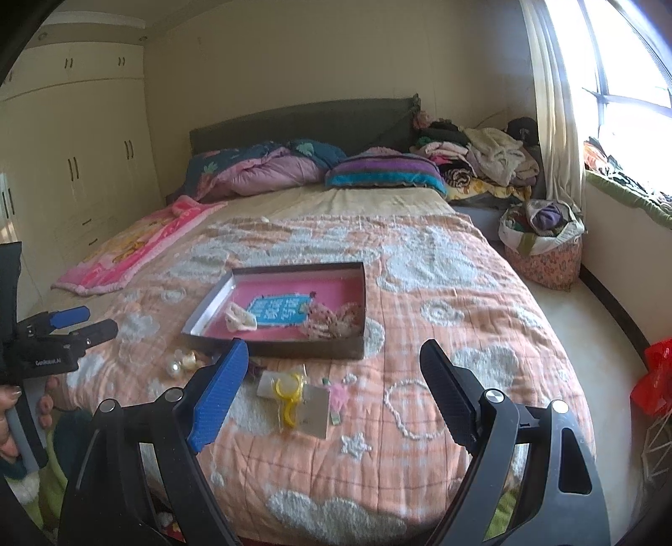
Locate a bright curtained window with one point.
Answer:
(610, 84)

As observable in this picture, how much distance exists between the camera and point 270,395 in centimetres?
30.7

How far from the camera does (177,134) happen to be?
2.141 metres

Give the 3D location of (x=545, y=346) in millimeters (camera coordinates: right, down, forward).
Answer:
(351, 119, 309)

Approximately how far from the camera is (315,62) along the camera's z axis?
1769mm

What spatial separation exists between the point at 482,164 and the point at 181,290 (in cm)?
178.1

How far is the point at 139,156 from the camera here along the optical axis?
2.066 metres

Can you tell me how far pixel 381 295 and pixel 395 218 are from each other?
0.422m

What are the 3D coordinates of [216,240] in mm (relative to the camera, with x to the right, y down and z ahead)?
(-411, -122, 830)

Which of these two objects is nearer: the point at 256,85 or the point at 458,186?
the point at 458,186

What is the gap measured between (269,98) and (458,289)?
2430 millimetres

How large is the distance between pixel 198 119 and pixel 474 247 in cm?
278.5

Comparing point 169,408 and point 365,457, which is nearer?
point 169,408

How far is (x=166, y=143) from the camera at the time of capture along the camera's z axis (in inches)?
86.15

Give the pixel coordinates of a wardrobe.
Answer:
(75, 169)

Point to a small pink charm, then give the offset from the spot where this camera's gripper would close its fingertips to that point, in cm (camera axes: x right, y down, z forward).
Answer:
[339, 397], offset (0.6, 11.3, 16.1)

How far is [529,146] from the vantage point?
1.316 meters

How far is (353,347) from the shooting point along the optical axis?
13.50 inches

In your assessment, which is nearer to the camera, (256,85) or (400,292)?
(400,292)

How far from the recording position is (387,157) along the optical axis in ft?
4.184

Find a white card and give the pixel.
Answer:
[312, 409]
